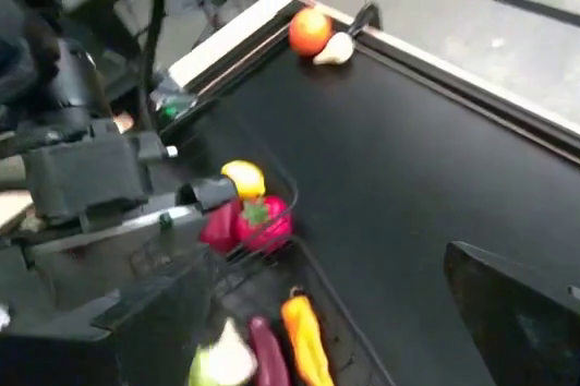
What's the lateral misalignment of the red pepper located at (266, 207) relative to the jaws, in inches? It's 2.2 inches to the left.
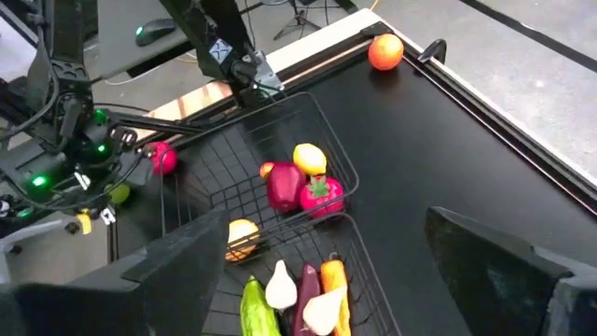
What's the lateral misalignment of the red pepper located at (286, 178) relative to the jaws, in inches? It's 1.5 inches to the left.
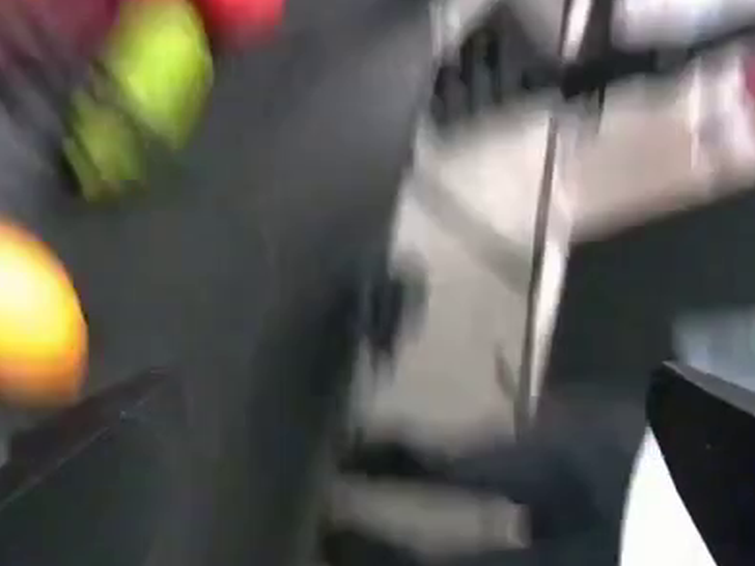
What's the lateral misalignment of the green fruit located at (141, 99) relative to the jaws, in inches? It's 5.6 inches to the left.
